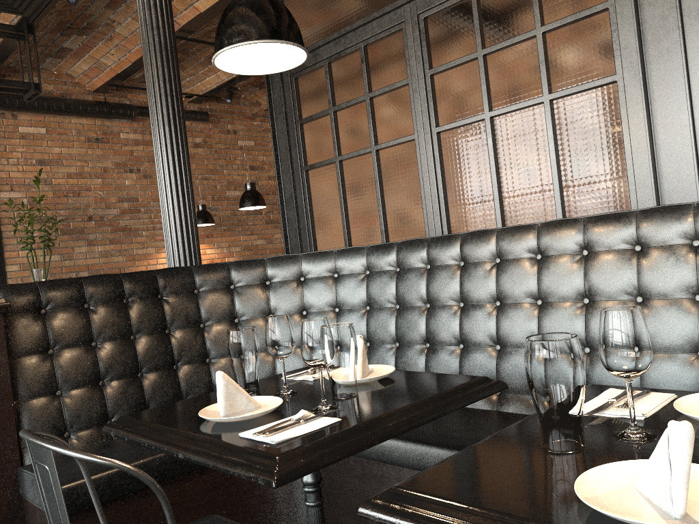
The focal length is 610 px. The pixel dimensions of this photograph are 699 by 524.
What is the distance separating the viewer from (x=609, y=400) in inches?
53.1

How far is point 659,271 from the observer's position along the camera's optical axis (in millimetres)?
1975

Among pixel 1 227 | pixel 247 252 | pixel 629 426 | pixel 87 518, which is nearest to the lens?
pixel 629 426

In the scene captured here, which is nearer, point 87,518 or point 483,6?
point 87,518

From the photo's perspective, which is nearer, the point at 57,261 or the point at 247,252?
the point at 57,261

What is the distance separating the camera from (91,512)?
2.10 metres

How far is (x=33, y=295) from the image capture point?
253cm

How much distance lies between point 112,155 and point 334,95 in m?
4.64

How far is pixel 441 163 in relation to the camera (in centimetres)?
316

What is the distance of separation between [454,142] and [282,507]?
6.29 ft

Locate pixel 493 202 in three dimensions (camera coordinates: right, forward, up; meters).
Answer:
(0.71, 2.96, 0.29)

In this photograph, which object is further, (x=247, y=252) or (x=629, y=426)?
(x=247, y=252)

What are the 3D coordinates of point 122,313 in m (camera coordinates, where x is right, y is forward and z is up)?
(-1.04, 2.76, -0.24)

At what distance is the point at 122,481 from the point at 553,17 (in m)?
2.57

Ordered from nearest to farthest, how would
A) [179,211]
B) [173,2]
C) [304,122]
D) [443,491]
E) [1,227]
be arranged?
[443,491]
[179,211]
[304,122]
[173,2]
[1,227]

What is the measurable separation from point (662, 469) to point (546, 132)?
215 centimetres

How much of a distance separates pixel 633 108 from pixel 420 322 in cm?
123

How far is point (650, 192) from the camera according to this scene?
7.92 feet

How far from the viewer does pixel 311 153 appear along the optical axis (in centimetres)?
389

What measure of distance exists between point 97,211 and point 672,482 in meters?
7.31

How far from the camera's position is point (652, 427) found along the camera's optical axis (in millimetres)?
1178

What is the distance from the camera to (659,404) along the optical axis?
1307mm

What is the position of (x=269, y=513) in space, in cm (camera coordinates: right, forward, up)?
(-34, 256, -106)
